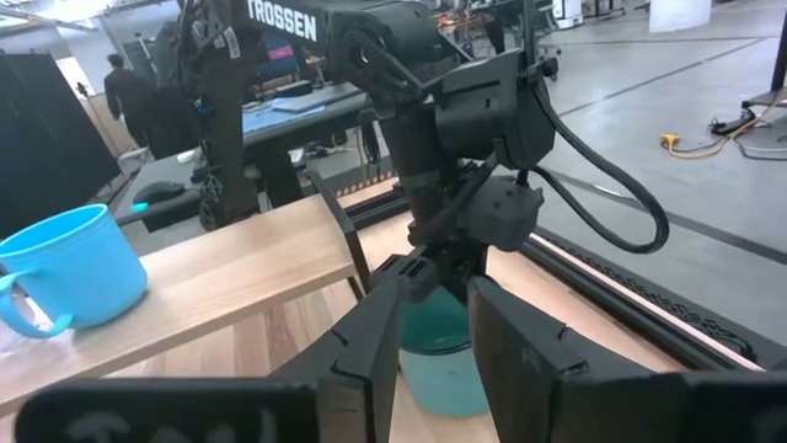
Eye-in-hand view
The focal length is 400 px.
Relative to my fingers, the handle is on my left.
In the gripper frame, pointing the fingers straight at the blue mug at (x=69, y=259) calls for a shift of 27.7 cm left and 8.5 cm down.
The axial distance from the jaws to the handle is 15.1 cm.
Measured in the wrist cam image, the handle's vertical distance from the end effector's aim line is 11.2 cm down.
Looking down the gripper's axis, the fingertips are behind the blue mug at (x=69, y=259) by 19.4 cm.
